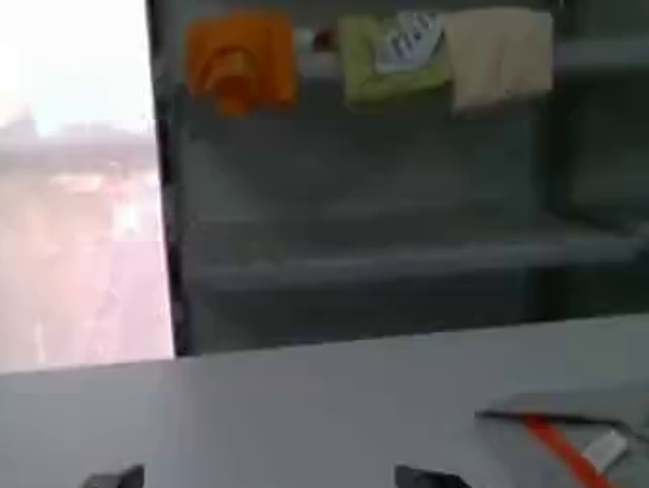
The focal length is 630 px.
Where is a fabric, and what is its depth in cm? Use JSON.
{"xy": [500, 38], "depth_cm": 108.1}
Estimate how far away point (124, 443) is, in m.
0.467
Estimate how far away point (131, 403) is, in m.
0.531
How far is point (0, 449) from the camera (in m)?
0.471
